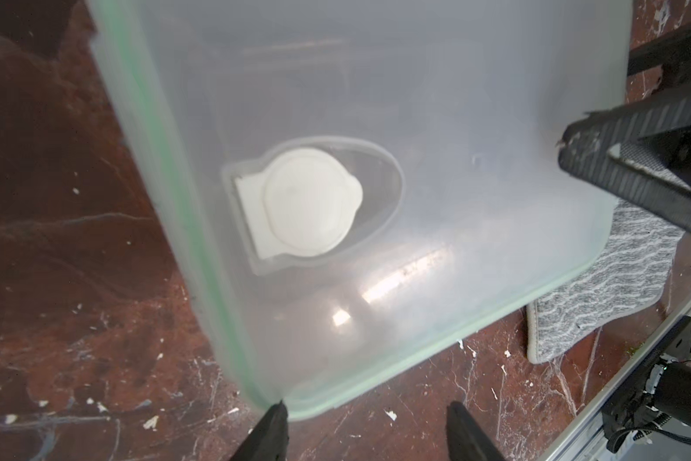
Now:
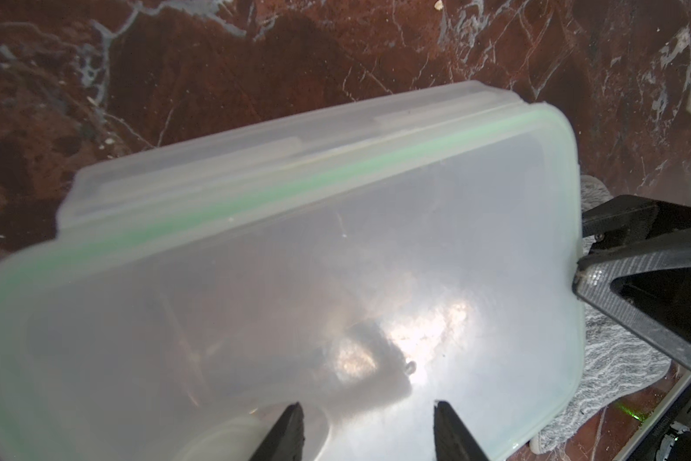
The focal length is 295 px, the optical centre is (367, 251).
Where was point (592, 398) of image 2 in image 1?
[588, 313]
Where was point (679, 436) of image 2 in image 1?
[668, 365]
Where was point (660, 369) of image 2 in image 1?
[653, 293]
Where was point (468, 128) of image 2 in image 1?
out of view
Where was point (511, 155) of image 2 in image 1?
out of view
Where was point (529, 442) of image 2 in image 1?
[527, 350]
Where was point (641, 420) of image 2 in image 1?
[633, 350]
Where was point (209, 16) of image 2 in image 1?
out of view
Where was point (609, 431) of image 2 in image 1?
[603, 356]
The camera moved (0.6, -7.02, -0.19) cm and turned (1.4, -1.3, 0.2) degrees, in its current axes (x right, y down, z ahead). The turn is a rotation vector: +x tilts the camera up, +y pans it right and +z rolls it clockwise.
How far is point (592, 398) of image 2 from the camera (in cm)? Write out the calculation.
In image 1: (588, 313)
Lens distortion: small, but non-square pixels can throw off triangulation
Estimated depth ≈ 28.7 cm
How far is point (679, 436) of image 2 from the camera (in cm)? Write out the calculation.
In image 1: (668, 365)
Lens distortion: small, but non-square pixels can throw off triangulation
Estimated depth ≈ 36.3 cm
